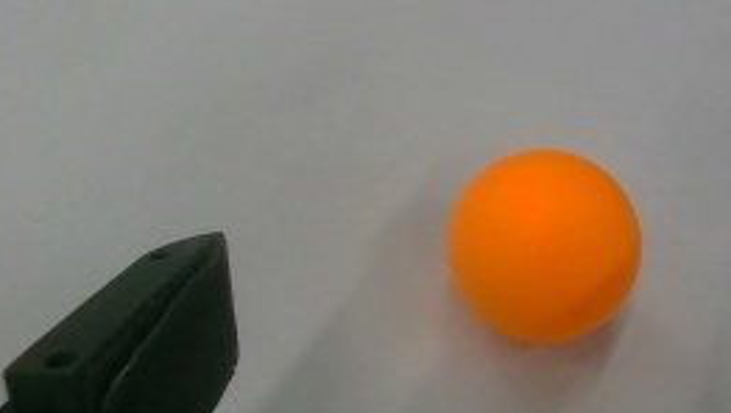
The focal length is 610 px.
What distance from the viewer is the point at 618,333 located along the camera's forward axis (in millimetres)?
135

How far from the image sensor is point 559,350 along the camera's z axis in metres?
0.132

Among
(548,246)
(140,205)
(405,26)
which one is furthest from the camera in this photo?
(405,26)

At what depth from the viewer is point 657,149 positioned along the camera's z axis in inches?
6.74

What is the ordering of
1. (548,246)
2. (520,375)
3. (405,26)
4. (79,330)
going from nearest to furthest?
(79,330)
(548,246)
(520,375)
(405,26)

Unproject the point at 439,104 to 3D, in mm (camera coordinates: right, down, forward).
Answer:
(22, -30, 177)

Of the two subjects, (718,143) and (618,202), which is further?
(718,143)

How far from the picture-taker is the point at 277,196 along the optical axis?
6.08 inches

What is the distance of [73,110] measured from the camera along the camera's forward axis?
169mm

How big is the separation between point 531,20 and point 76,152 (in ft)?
0.476

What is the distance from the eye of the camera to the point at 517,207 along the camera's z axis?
110 mm

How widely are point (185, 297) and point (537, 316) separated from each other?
0.065 meters

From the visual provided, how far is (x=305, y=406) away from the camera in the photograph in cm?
12.3

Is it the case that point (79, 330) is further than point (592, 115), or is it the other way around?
point (592, 115)

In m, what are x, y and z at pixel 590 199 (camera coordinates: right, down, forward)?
(0.042, -0.001, 0.109)

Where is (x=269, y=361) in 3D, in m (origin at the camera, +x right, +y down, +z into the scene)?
(-0.020, 0.032, 0.129)

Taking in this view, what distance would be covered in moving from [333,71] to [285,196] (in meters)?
0.049

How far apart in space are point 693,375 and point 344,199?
93mm

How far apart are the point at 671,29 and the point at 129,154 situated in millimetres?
182

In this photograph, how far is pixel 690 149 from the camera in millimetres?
172

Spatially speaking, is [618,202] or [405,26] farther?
[405,26]

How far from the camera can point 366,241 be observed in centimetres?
14.7
